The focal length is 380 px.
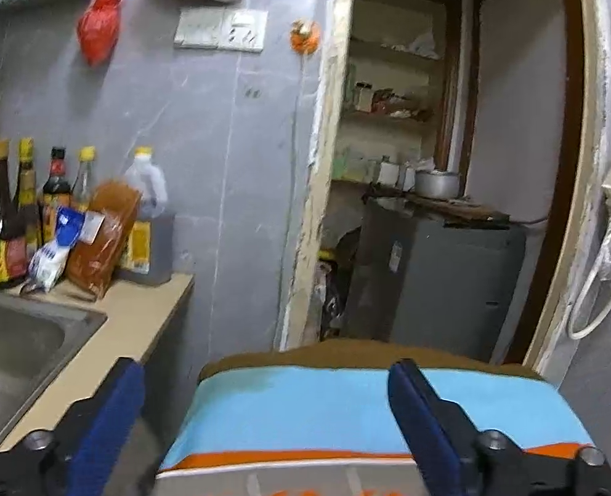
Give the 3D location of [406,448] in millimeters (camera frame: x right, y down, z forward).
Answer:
(112, 210, 352)

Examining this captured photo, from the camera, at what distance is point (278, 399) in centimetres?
40.9

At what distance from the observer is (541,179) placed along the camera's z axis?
3.895 ft

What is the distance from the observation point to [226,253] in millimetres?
760

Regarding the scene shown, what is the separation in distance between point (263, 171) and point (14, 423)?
1.966 ft

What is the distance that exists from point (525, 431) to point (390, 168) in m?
1.704

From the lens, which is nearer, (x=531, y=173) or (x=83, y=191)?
(x=83, y=191)

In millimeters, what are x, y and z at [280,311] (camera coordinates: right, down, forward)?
(-53, 136, 804)

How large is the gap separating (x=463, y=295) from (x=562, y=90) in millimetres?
837

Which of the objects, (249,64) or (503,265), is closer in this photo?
(249,64)

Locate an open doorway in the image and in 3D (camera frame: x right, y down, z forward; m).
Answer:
(445, 154), at (0.769, -0.507, 1.929)

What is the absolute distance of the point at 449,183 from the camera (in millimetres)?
1453

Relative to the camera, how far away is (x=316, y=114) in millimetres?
706

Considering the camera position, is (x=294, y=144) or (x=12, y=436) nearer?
(x=12, y=436)

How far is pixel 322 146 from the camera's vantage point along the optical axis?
0.731 metres

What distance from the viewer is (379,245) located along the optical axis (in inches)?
56.24

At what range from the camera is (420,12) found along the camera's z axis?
1852mm

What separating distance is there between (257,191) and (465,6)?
1.895m
